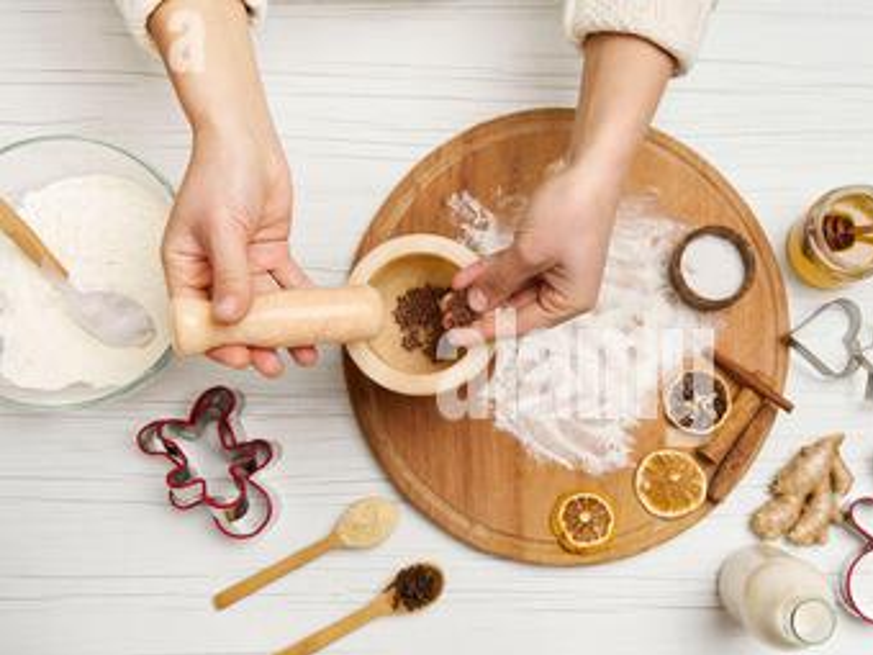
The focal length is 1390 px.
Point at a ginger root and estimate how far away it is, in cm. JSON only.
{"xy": [807, 497], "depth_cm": 92.6}
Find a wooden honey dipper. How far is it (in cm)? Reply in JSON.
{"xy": [853, 232], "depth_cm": 89.7}
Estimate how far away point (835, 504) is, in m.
0.926
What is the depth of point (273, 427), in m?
0.894
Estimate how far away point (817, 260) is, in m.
0.903
